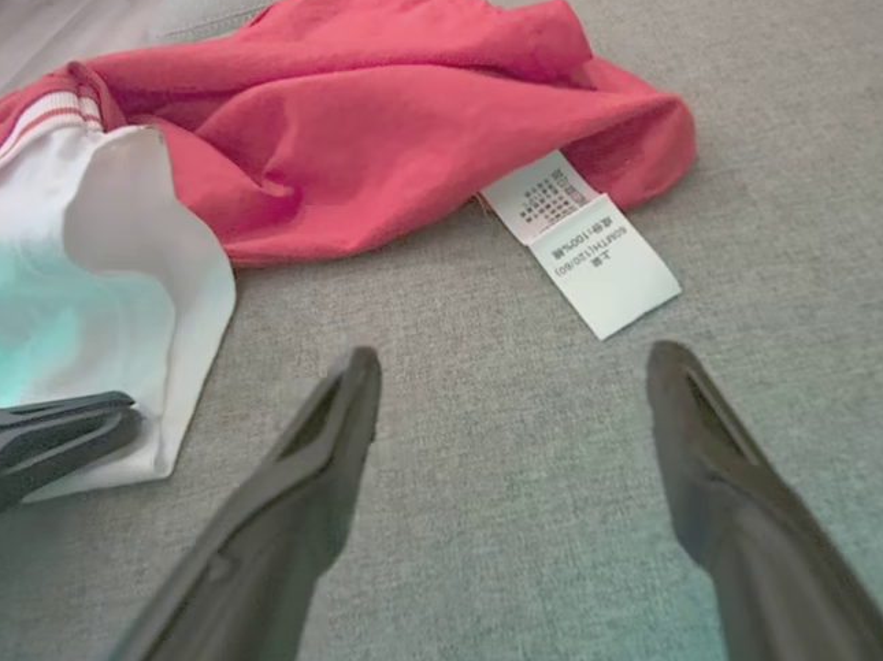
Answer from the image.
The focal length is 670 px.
Tell me the x, y and z of the white label as seen from the camera, in millimetres, with x right, y down, z forward.
Answer:
[27, -10, 171]
